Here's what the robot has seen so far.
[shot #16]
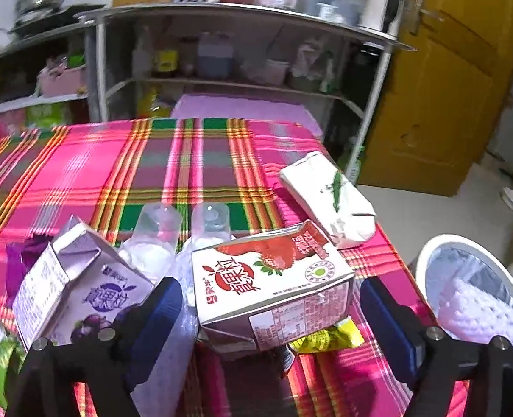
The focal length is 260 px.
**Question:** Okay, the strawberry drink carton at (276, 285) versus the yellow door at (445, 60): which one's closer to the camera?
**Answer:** strawberry drink carton

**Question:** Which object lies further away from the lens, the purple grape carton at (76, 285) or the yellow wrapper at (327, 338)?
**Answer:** yellow wrapper

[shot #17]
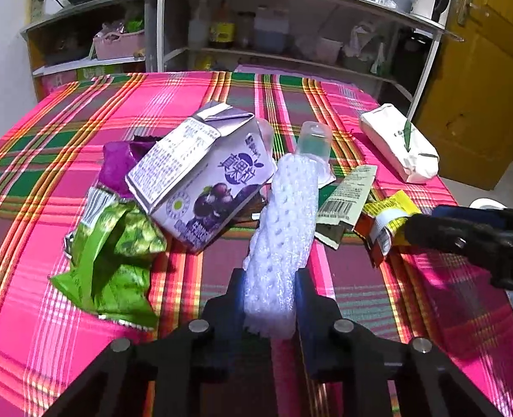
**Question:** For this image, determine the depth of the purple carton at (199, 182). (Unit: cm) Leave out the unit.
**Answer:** 12.5

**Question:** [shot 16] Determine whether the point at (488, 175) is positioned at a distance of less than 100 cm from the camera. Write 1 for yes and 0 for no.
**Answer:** 0

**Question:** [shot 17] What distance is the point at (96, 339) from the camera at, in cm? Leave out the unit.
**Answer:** 10.6

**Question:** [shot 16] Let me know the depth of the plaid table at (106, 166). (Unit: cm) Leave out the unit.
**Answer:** 26.6

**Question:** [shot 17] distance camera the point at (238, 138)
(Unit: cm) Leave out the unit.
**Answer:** 13.0

